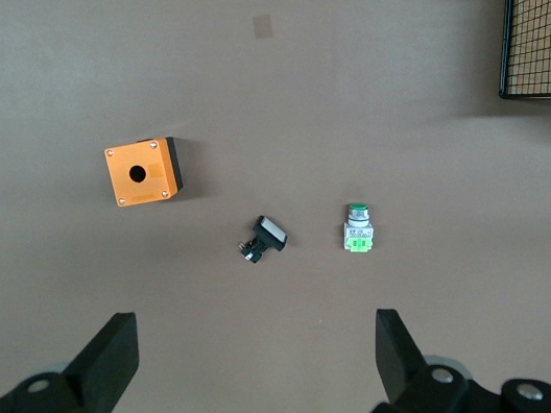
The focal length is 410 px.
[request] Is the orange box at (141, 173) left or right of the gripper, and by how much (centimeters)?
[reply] 17.3 to the left
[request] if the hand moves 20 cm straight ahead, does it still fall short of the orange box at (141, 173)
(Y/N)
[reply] Y.
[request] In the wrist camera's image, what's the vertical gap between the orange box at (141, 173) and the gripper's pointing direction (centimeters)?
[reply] 2.3 up
